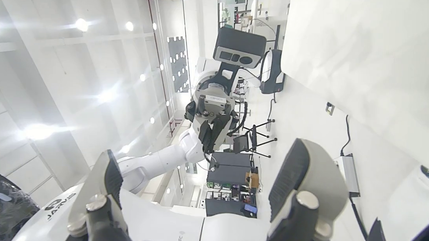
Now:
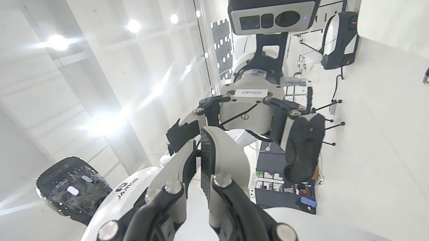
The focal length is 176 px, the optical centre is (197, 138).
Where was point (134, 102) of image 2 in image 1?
[76, 107]
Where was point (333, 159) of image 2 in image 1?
[270, 169]
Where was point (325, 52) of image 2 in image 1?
[262, 79]
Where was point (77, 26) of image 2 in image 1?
[4, 11]
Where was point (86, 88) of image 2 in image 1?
[10, 85]
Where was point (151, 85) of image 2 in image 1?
[100, 90]
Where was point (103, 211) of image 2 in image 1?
[24, 236]
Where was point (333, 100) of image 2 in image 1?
[269, 119]
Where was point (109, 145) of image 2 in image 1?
[38, 156]
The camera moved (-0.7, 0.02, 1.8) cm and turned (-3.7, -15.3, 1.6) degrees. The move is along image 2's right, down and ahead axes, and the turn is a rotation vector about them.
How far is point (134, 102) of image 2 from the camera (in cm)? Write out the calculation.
Match in image 1: (76, 107)
Lens distortion: small
Corrected for the turn = (76, 107) rotated by (3.7, 15.3, -1.6) degrees = (134, 102)
Disparity in x = 134 - 134 = 0 px, too small to triangulate
Estimated depth: about 542.6 cm
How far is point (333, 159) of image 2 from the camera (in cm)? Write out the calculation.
Match in image 1: (270, 169)
Lens distortion: small
Corrected for the turn = (270, 169) rotated by (3.7, 15.3, -1.6) degrees = (333, 158)
Disparity in y = 158 - 159 = -1 px, too small to triangulate
Estimated depth: about 303.2 cm
